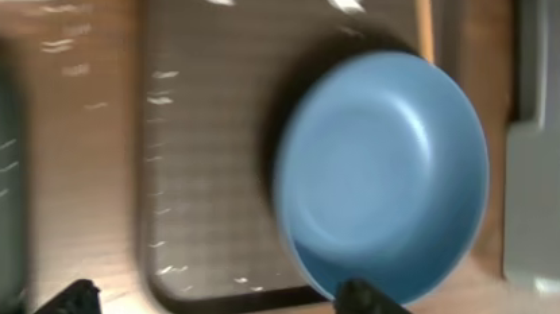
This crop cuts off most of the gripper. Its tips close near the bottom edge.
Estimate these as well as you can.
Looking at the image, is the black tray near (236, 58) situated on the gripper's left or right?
Right
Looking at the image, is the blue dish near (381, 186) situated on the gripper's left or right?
Right
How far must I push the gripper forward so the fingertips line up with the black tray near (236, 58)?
26.6 cm
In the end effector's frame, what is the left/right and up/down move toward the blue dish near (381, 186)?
14.9 cm to the right / 13.2 cm down
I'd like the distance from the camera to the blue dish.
39.2 cm
